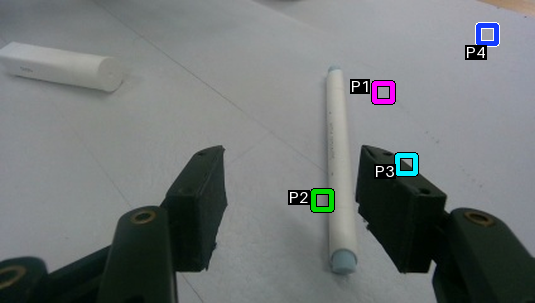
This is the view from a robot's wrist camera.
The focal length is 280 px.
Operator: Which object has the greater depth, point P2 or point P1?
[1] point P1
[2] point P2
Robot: [1] point P1
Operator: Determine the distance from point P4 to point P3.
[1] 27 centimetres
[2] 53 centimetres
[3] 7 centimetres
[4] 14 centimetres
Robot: [1] 27 centimetres
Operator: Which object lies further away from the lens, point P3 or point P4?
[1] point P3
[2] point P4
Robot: [2] point P4
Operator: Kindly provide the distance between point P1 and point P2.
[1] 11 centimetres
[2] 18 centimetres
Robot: [1] 11 centimetres
